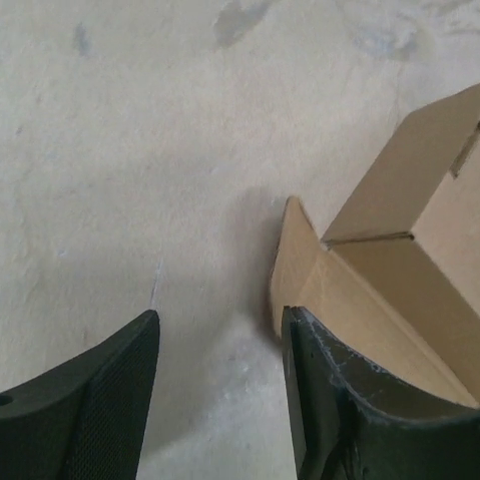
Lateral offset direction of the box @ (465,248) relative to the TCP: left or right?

right

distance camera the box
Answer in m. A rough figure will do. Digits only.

0.16

